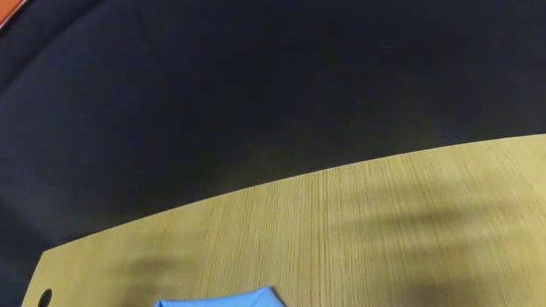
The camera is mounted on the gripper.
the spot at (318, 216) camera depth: 11.9 inches.
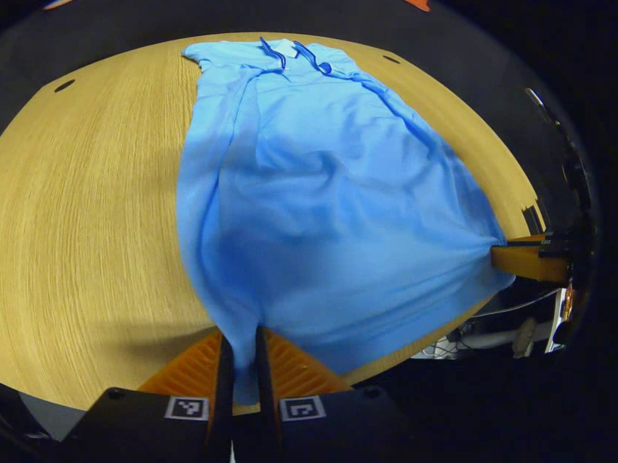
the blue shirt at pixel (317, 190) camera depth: 7.1 inches.
